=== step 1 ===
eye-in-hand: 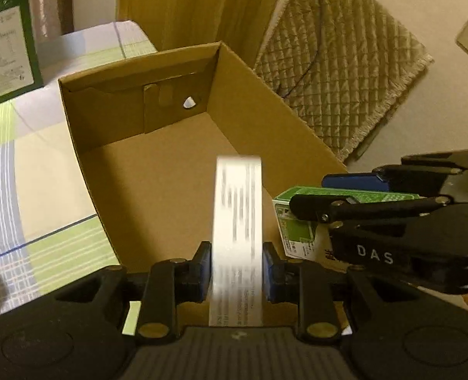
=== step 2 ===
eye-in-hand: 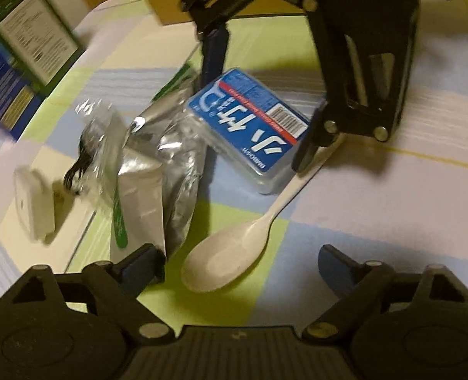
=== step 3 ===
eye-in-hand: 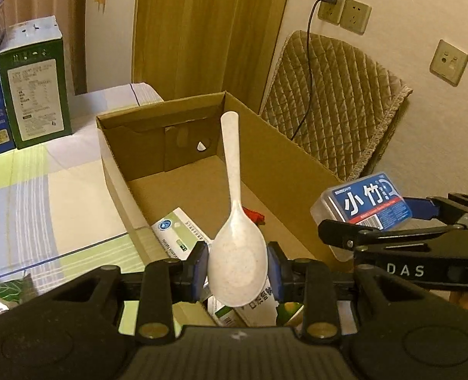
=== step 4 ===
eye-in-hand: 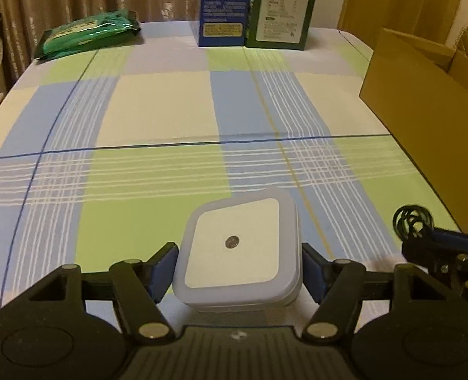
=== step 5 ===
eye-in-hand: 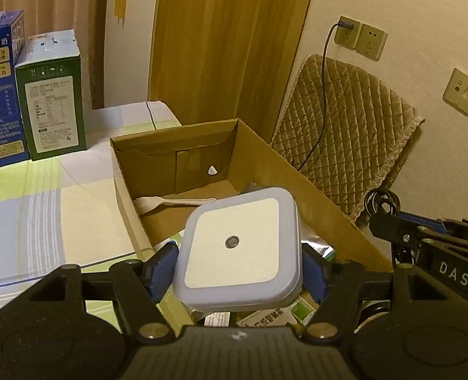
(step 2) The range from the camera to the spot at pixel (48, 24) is 35.3cm.
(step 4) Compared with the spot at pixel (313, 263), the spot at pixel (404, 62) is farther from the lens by 19.1cm.
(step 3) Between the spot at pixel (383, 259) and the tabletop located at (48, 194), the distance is 45.2cm.
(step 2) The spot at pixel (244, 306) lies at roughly 16.9cm from the camera.
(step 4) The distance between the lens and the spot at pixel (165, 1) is 117.1cm.
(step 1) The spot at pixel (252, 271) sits 13.5cm from the camera.
